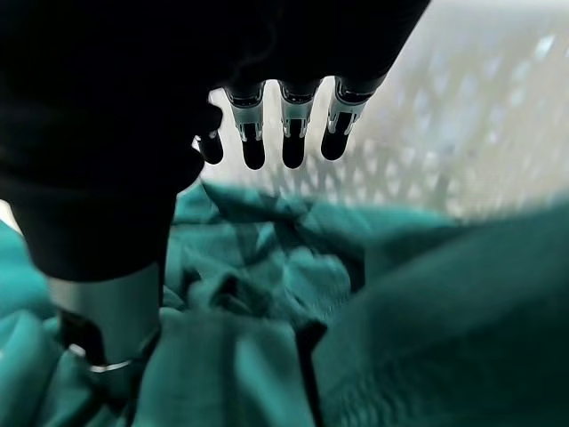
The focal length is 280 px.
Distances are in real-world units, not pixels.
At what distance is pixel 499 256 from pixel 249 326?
0.071 meters

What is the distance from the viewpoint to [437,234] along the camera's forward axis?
82 mm

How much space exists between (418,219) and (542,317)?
82mm

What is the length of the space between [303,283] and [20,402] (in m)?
0.102

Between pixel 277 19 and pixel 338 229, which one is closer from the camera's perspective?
pixel 277 19

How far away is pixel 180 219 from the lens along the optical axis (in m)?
0.179

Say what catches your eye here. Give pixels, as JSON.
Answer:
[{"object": "green cloth", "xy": [266, 268]}]

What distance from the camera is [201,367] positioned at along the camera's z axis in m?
0.078

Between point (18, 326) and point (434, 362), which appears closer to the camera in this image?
point (434, 362)

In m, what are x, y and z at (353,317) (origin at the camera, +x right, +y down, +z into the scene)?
(0.020, 0.022, 0.069)

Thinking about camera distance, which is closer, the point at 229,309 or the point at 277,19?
the point at 277,19

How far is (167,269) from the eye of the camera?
0.134m

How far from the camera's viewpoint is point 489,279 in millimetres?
51

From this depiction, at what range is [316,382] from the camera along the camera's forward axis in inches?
3.14

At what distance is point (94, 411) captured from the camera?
0.080 meters

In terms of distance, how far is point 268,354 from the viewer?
0.284 ft

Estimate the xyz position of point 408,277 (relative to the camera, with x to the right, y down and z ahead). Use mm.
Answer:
(30, 11, 61)
